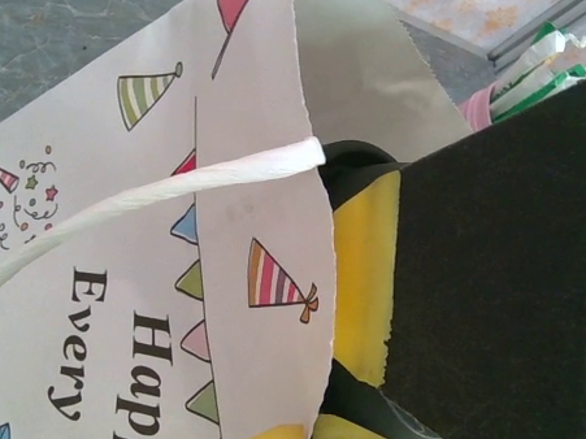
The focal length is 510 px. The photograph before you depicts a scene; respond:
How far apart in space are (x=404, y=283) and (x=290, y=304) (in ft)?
0.093

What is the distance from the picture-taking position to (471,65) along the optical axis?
753 millimetres

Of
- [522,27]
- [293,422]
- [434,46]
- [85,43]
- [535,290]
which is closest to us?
[535,290]

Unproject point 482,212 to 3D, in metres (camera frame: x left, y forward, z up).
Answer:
(-0.026, 0.069, 0.001)

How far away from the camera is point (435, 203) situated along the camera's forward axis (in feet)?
0.242

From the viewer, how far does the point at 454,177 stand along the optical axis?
2.86 inches

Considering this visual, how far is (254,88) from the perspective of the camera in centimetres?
11.4

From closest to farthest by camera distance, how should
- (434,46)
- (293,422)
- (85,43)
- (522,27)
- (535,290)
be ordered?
(535,290) < (293,422) < (85,43) < (434,46) < (522,27)

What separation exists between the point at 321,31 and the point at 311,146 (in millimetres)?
53

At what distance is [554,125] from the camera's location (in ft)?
0.211

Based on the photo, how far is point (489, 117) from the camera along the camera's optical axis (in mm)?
401

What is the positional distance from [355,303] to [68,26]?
400 mm

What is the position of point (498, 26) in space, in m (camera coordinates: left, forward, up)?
(-0.310, 0.780, 0.290)

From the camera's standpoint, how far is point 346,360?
8.2cm

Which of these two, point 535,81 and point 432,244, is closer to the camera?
point 432,244

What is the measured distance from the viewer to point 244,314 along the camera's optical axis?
0.107 meters

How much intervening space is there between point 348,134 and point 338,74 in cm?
3.1

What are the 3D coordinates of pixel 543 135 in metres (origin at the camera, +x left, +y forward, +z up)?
(-0.032, 0.065, 0.011)

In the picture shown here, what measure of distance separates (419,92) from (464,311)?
0.364 ft

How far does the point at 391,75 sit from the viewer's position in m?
0.155
